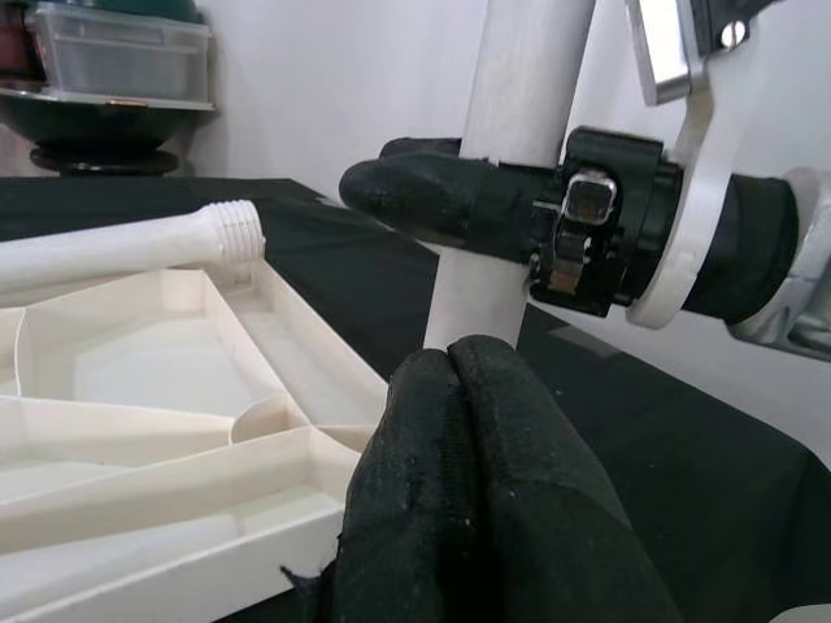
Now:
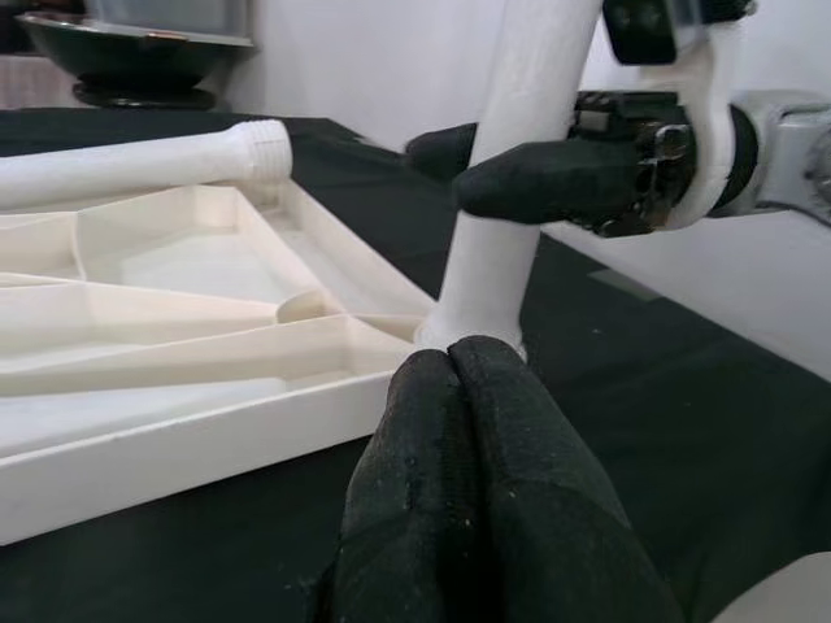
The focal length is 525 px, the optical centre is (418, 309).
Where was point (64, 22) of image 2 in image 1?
[23, 91]
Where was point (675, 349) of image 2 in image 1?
[635, 408]
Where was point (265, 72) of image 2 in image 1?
[227, 133]
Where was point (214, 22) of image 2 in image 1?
[175, 87]
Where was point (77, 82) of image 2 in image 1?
[34, 147]
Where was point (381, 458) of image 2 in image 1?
on the gripper
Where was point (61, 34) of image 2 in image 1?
[20, 103]
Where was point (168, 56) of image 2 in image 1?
[129, 121]
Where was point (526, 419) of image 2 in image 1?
on the gripper
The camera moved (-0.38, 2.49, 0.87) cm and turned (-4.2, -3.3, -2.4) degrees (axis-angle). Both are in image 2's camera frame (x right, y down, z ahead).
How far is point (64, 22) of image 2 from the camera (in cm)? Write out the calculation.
In image 1: (23, 91)
Lens distortion: small
Without the rotation = (23, 91) rotated by (4.2, 3.3, 2.4) degrees = (66, 39)
Disparity in y = 39 - 22 = 17 px
Pixels from centre = 39 - 309 = -270 px
Depth = (focal length · move down - pixels from centre · move ahead) / disparity = (525 · 2.49 - (-270) · 0.87) / 17 = (1307.25 - (-234.9)) / 17 = 1542.15 / 17 = 90.7 cm
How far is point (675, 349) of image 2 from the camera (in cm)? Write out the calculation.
In image 1: (635, 408)
Lens distortion: small
Without the rotation = (635, 408) rotated by (4.2, 3.3, 2.4) degrees = (665, 380)
Disparity in y = 380 - 349 = 31 px
Pixels from centre = 380 - 309 = 71 px
Depth = (focal length · move down - pixels from centre · move ahead) / disparity = (525 · 2.49 - 71 · 0.87) / 31 = (1307.25 - 61.77) / 31 = 1245.48 / 31 = 40.2 cm
